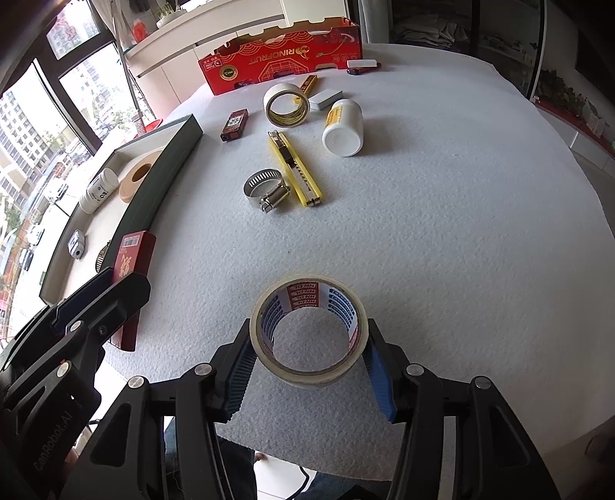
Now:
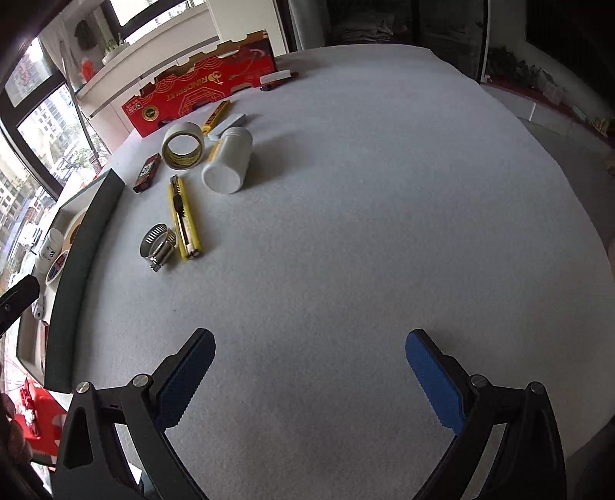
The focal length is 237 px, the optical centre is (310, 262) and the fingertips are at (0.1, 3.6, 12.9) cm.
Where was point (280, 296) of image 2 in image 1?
[412, 251]
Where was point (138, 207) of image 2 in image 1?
[226, 155]
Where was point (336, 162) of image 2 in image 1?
[440, 148]
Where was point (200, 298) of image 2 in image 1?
[321, 243]
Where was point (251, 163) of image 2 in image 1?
[364, 133]
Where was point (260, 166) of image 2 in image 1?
[369, 139]
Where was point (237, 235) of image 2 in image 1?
[357, 193]
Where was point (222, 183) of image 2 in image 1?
[341, 144]
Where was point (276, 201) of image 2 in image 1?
[391, 170]
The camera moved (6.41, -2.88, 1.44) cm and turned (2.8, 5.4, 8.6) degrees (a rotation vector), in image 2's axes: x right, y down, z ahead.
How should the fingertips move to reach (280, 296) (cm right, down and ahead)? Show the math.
Same point in image 1: (412, 251)
Lens distortion: small
Corrected for the turn = (412, 251) rotated by (-2.8, -5.4, -8.6) degrees = (385, 250)
Disparity in x = 385 − 280 = 105 px
Pixels from centre = 385 − 310 = 75 px
Depth = (focal length × move right − pixels from centre × move ahead) ÷ disparity = (237 × 6.41 − 75 × 1.44) ÷ 105 = (1519.17 − 108) ÷ 105 = 1411.17 ÷ 105 = 13.4 cm
Right of the camera = (x − centre x) × depth ÷ focal length = (280 − 310) × 13.4 ÷ 237 = -1.7 cm
Down from the camera = (y − centre y) × depth ÷ focal length = (296 − 262) × 13.4 ÷ 237 = 1.9 cm
From the fingertips = (right, down, depth) − fingertips = (-1.7, 1.9, 13.4) − (0.1, 3.6, 12.9) = (-1.8, -1.7, 0.5) cm
Between the fingers? maybe
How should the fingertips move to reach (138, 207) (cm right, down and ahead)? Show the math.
Same point in image 1: (226, 155)
Lens distortion: too large to triangulate
Depth by eye ≈ 21.0 cm
Right of the camera ≈ -19.3 cm
Down from the camera ≈ -6.2 cm
From the fingertips = (right, down, depth) − fingertips = (-19.3, -6.2, 21.0) − (0.1, 3.6, 12.9) = (-19.4, -9.8, 8.1) cm
Between the fingers? no
